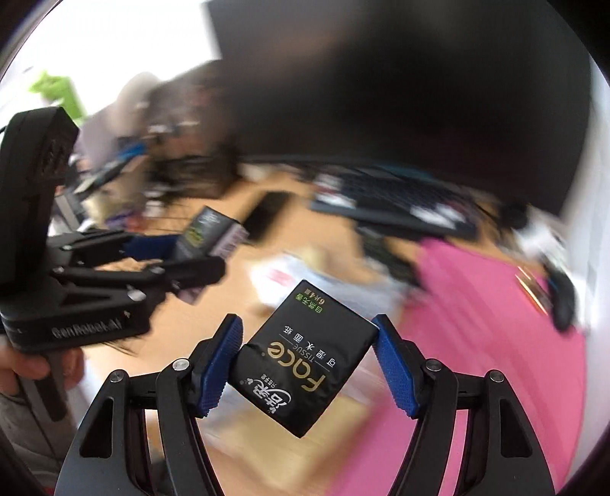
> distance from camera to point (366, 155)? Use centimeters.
Approximately 29.6 centimeters
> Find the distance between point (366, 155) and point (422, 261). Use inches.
Approximately 6.7 inches
